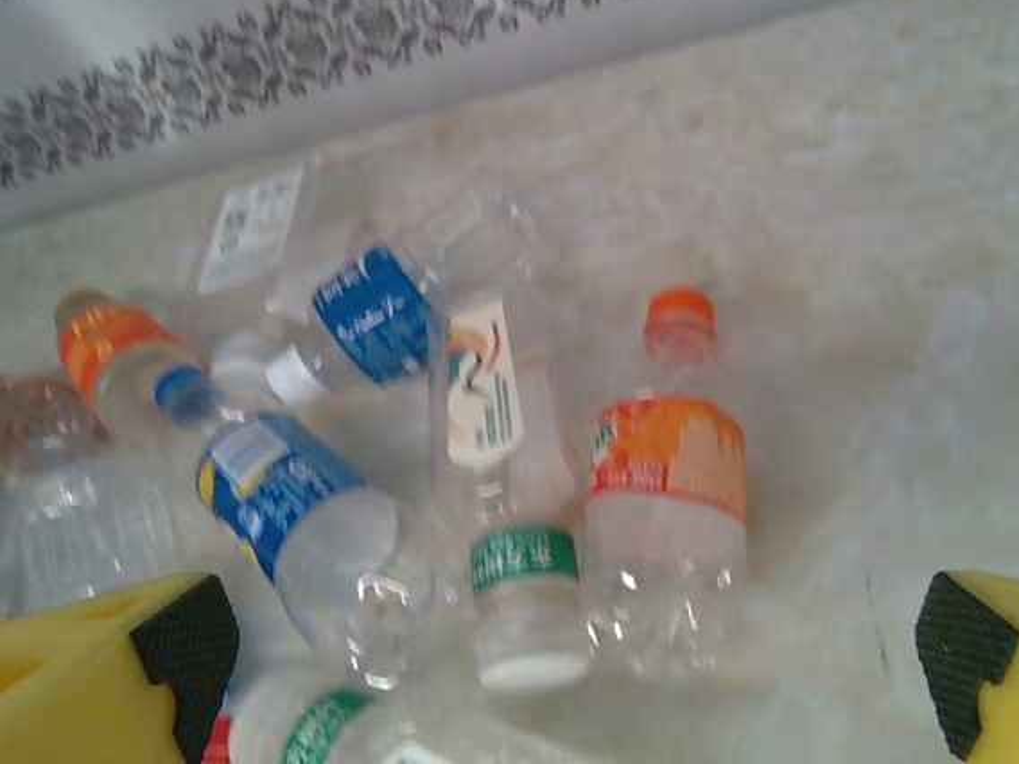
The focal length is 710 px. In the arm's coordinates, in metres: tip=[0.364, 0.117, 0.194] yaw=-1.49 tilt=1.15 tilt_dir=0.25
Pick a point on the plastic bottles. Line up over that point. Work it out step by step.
Plastic bottles: pixel (670, 467)
Spot straight below the gripper: below the image
Error right in the image ≈ -0.013 m
Error up in the image ≈ 0.086 m
Image right, in the arm's axes = (cos(yaw), sin(yaw)) = (cos(-1.49), sin(-1.49)) = (0.081, -0.997)
Image up, in the arm's axes = (-sin(yaw), cos(yaw)) = (0.997, 0.081)
Move = error right · image right + error up · image up = -0.013 · (0.081, -0.997) + 0.086 · (0.997, 0.081) = (0.085, 0.020) m
Goal = tip + move = (0.364, 0.117) + (0.085, 0.020) = (0.449, 0.137) m
Distance to move = √(0.085² + 0.020²) = 0.087 m
Lined up before the move (within 0.02 m)? 0.087 ≥ 0.02, so no
